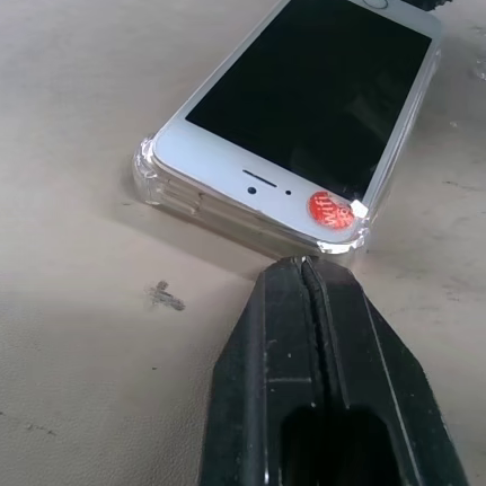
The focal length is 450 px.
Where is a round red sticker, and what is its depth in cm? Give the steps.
Position in the image: (332, 210)
Opposite edges: (309, 199), (350, 226)
Size in the image = sqrt((350 - 309)^2 + (226 - 199)^2) = 49 px
Real size: about 1.2 cm
Depth = focal length * real size / size in the image = 450 * 1.2 / 49 = 11.0 cm
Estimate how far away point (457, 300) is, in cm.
10.8
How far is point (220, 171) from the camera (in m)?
0.107
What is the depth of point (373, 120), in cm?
12.7
